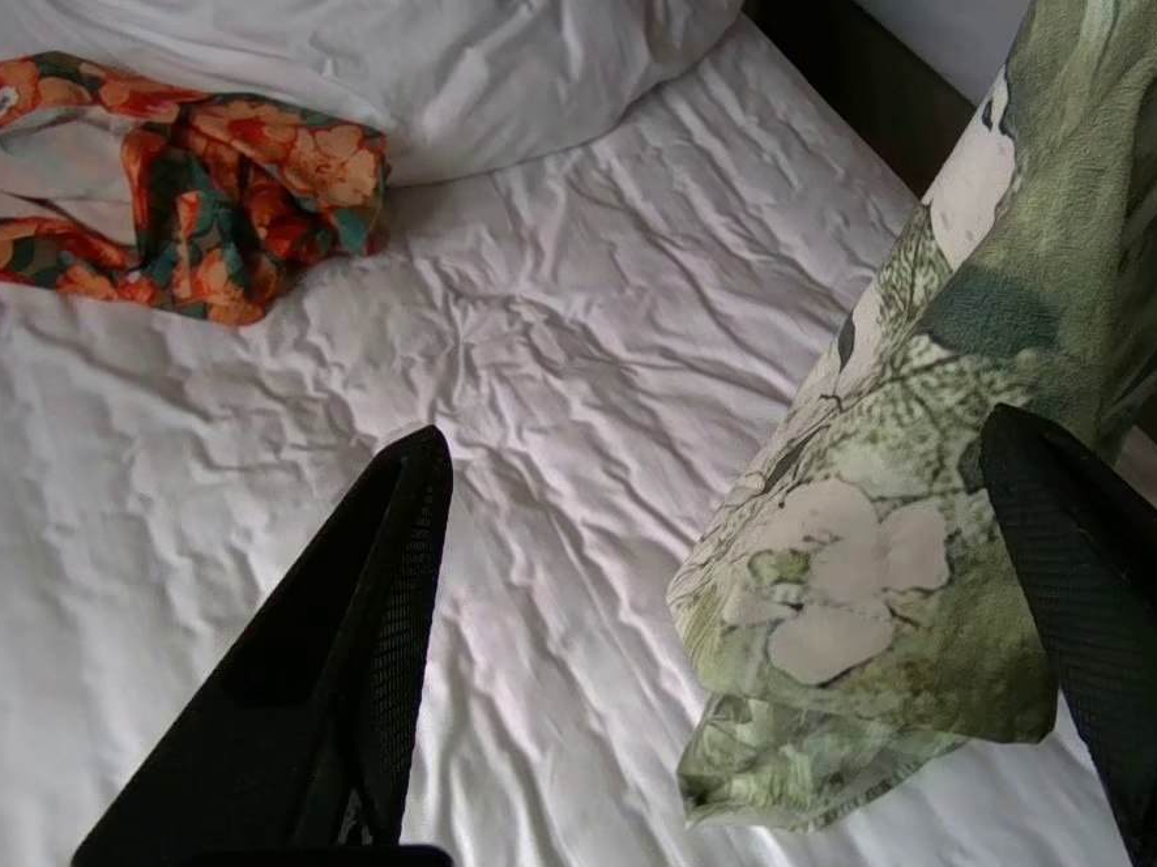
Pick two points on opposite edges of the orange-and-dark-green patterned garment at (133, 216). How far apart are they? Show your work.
Real size ~ 20.8 cm
Edges: (118, 300), (159, 84)
Size in pixels = sqrt((159 - 118)**2 + (300 - 84)**2) = 220 px
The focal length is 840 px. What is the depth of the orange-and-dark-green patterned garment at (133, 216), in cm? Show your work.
Distance from the camera = focal length * real size / size in pixels = 840 * 20.8 / 220 = 79.4 cm
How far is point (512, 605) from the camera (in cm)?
67.2
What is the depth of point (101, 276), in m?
0.78
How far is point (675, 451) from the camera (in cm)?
76.4
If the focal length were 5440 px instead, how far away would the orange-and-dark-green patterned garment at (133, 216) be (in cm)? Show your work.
Distance from the camera = focal length * real size / size in pixels = 5440 * 20.8 / 220 = 514.3 cm
